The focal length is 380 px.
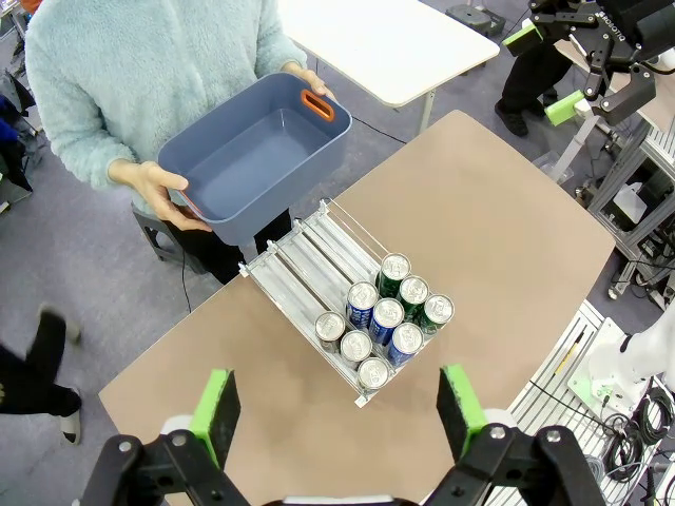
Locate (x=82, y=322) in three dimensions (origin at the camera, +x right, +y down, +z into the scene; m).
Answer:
(-1.310, 0.341, 1.605)

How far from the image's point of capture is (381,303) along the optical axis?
0.623 meters

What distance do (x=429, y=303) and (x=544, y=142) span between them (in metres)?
2.105

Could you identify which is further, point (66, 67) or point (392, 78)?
point (392, 78)

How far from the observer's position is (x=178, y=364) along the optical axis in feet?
2.335

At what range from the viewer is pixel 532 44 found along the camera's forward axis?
298 mm

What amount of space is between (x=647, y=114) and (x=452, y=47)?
836mm

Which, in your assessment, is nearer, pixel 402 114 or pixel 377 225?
pixel 377 225

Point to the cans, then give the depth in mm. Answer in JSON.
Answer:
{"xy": [385, 317], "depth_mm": 615}

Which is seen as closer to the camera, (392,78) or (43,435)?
(392,78)

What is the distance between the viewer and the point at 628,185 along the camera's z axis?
69.17 inches

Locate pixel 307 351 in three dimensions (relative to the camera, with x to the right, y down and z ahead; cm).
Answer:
(-6.4, 19.0, 72.9)

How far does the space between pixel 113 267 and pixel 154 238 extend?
35.7cm

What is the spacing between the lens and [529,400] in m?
0.804

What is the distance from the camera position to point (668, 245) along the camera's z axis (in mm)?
1706

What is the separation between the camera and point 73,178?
6.549 ft

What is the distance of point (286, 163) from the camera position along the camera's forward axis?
648 millimetres

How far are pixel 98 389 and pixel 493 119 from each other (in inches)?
107.42
